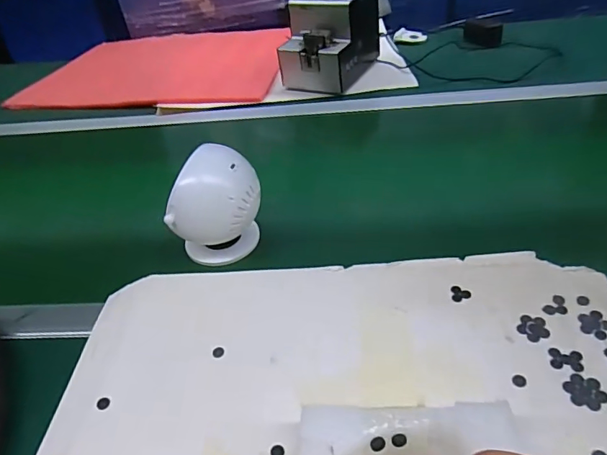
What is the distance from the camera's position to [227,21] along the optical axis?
1172mm

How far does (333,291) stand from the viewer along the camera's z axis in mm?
468

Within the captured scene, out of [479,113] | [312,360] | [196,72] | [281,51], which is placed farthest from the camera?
[479,113]

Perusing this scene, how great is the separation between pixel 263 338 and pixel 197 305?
0.08 meters

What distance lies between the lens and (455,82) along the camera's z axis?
0.84 metres

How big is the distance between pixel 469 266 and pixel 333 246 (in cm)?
80.4

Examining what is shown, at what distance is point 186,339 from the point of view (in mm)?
448

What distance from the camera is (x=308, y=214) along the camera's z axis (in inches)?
50.51

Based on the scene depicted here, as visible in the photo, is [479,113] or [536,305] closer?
[536,305]

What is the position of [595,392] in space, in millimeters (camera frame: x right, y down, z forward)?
(228, 128, 369)

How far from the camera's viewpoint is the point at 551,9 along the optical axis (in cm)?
111.6

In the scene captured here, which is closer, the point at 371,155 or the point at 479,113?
the point at 479,113

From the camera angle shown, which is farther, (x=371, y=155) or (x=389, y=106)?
(x=371, y=155)

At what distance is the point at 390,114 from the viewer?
3.848ft

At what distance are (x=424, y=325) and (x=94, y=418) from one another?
0.964ft

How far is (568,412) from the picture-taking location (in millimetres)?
361

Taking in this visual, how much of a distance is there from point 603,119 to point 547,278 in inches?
24.79

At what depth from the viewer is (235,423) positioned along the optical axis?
0.38 metres

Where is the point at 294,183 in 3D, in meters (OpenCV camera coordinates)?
(-0.023, -0.123, 1.277)

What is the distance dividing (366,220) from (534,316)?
0.83 m

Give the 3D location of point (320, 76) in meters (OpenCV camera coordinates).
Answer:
(0.031, -0.270, 0.819)

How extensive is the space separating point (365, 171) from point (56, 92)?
29.05 inches

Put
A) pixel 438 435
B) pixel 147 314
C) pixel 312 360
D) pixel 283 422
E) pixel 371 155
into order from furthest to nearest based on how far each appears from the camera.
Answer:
pixel 371 155 → pixel 147 314 → pixel 312 360 → pixel 283 422 → pixel 438 435
